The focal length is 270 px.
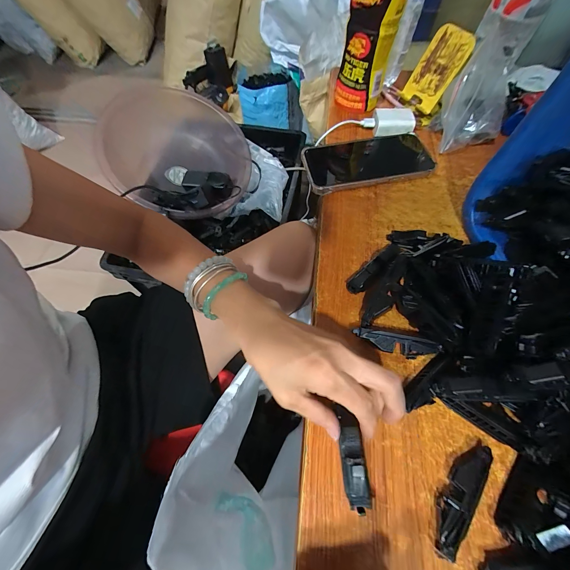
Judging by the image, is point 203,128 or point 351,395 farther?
point 203,128

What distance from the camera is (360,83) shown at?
1.258ft

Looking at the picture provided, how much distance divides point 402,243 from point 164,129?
0.80 metres

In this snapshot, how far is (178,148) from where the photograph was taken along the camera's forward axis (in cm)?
80.9

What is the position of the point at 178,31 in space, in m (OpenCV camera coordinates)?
(-0.404, -0.964, 1.017)

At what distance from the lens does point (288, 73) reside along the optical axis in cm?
81.0

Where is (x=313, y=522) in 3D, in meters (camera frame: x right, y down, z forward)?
(0.021, 0.174, 0.196)

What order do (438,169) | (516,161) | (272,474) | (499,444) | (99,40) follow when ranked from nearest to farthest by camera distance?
1. (499,444)
2. (516,161)
3. (438,169)
4. (272,474)
5. (99,40)

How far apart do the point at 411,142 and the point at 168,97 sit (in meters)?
0.68

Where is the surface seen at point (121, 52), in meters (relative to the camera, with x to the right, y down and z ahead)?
(-0.974, -1.384, 1.592)

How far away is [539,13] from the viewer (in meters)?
0.33

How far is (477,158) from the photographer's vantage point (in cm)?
37.6

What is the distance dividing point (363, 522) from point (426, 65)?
1.745 ft

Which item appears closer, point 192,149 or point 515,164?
point 515,164

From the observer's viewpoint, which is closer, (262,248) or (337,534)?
(337,534)

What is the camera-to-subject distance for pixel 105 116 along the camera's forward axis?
28.18 inches

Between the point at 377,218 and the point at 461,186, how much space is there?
13.0 centimetres

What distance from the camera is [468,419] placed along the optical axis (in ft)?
0.74

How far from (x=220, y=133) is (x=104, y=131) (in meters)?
0.30

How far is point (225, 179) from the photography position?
724 mm

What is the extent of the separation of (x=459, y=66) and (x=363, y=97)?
0.12 metres

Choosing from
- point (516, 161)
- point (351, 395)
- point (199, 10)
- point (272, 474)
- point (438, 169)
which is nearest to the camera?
point (351, 395)

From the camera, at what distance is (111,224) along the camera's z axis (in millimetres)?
257
